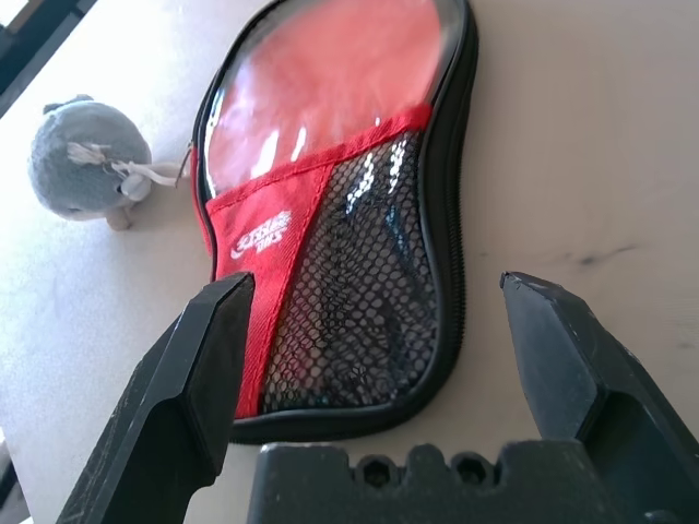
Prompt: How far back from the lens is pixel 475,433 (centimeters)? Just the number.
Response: 14.8

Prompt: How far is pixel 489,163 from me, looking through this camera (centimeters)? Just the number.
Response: 20.0

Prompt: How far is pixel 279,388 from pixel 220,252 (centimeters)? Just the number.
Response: 8.4

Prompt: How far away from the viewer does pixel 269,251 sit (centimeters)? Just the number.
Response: 19.6

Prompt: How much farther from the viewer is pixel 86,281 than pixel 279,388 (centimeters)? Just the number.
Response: 14.5

